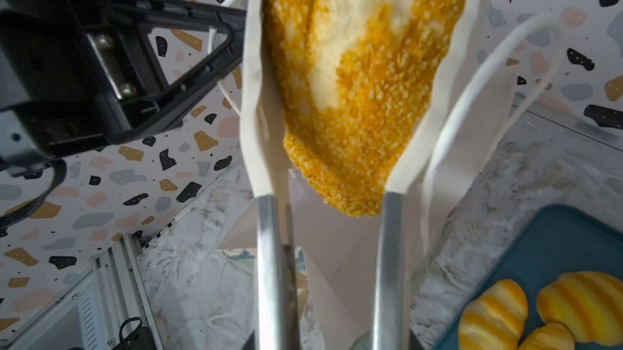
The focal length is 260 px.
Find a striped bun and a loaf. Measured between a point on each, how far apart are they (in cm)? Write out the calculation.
Striped bun: pixel (588, 301), depth ≈ 27.4 cm
Loaf: pixel (494, 317), depth ≈ 30.1 cm
Offset in the image plane ≈ 8.9 cm
Depth offset = 30.1 - 27.4 = 2.7 cm
Straight-line distance = √(offset in the image plane² + depth offset²) = √(8.9² + 2.7²) = 9.3 cm
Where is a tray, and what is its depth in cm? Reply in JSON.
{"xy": [603, 250], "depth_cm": 32.7}
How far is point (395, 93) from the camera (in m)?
0.091
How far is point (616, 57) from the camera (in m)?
0.345
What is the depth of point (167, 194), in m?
0.585
